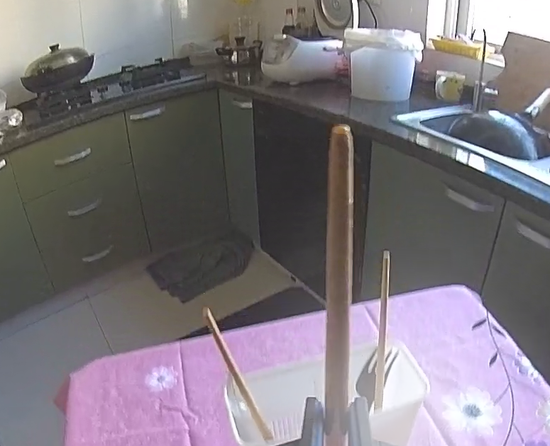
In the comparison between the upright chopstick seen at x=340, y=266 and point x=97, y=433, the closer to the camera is the upright chopstick seen at x=340, y=266.
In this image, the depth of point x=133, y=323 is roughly 167 centimeters.
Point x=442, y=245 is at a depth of 99 centimeters.
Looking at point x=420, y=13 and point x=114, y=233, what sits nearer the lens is point x=420, y=13.
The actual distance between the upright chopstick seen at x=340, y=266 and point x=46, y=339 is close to 184 centimeters.
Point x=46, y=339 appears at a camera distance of 160 centimeters.
